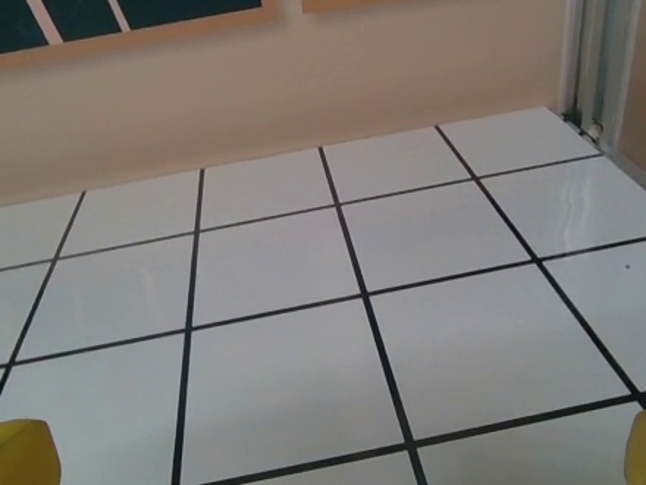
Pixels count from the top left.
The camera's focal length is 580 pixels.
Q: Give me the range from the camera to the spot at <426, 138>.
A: The depth of the spot at <426, 138> is 47.4 centimeters.
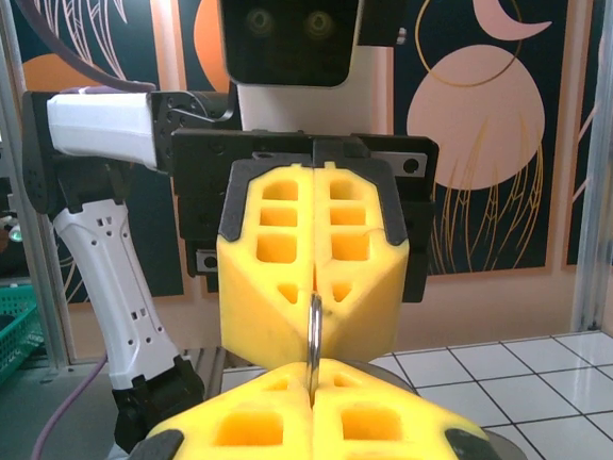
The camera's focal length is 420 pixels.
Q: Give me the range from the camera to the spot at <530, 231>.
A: The depth of the spot at <530, 231> is 81.5 centimeters.
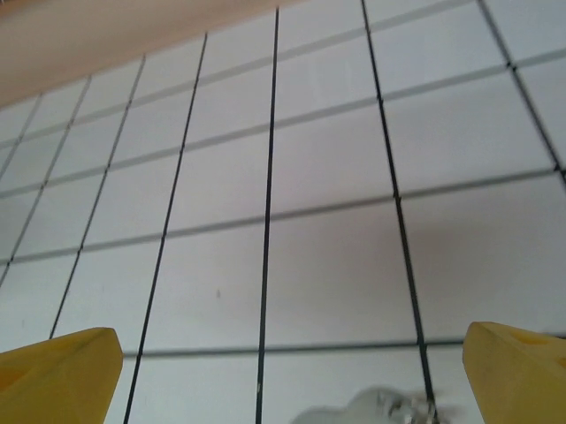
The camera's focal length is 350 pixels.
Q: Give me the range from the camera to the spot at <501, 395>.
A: The depth of the spot at <501, 395> is 7.8 centimeters.
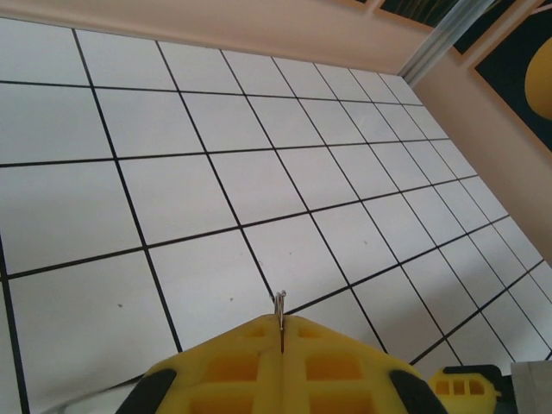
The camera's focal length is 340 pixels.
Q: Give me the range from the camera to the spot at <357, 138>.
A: The depth of the spot at <357, 138> is 57.0 centimeters.
